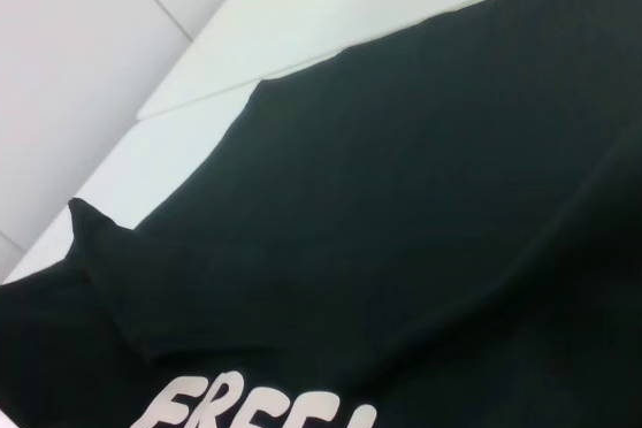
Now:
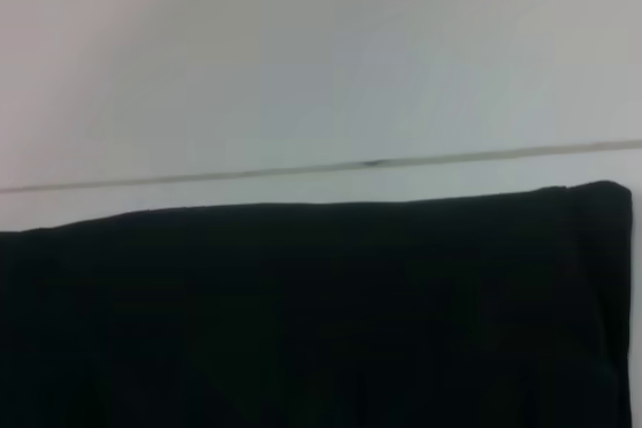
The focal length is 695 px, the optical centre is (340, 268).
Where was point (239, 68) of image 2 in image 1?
out of view
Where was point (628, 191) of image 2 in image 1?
out of view
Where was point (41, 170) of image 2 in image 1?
[362, 27]
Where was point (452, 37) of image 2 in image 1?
out of view
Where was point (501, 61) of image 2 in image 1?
out of view
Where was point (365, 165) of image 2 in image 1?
out of view
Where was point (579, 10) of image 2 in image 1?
out of view
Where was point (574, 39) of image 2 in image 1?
out of view
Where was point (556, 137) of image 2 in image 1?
out of view
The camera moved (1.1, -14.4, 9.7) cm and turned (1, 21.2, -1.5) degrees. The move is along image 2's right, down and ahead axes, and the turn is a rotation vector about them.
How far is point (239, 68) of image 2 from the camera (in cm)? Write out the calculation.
Same point in image 1: out of view, so can't triangulate
Depth ≈ 52.5 cm
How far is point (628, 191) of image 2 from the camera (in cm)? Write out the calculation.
Same point in image 1: out of view, so can't triangulate
Depth ≈ 31.8 cm
